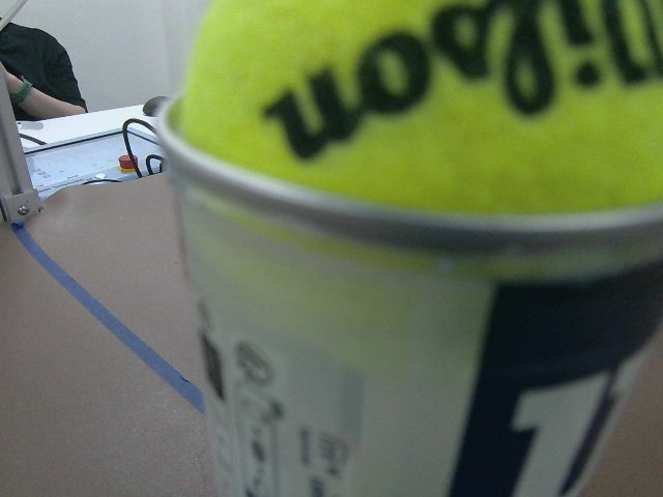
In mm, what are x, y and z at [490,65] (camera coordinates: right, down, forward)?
(27, -32, 83)

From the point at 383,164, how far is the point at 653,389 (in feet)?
1.083

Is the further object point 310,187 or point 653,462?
point 653,462

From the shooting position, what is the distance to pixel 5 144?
1.430 ft

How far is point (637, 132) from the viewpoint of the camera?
9.6cm

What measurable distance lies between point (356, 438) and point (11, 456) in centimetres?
24.8

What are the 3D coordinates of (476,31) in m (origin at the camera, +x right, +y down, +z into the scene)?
(0.025, -0.037, 0.082)

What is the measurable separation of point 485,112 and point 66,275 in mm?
400

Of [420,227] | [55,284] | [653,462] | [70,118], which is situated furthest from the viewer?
[70,118]

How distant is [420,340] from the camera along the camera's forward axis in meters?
0.082

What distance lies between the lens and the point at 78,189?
1.743 feet

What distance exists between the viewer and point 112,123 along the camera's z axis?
1070 mm

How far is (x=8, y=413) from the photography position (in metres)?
0.275

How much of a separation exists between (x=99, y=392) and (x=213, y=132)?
0.826ft

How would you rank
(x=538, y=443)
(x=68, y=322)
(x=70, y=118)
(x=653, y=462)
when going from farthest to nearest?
(x=70, y=118), (x=68, y=322), (x=653, y=462), (x=538, y=443)

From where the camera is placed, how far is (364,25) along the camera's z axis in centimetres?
8.2

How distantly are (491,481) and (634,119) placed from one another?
0.266ft

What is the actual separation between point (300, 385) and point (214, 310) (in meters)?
0.025

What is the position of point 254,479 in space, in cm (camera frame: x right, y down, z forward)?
(-1.8, 5.2, 10.9)

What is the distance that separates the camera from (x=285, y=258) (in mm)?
85

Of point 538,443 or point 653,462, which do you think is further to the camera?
point 653,462

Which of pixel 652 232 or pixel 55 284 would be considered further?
pixel 55 284

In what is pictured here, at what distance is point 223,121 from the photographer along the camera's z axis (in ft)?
0.319
